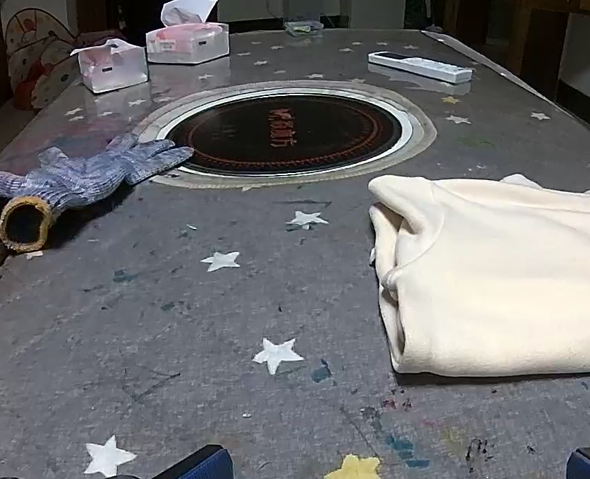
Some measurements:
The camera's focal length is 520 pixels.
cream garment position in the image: column 572, row 280
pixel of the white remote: column 418, row 68
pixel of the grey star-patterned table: column 188, row 336
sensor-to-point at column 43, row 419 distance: 8.6 inches
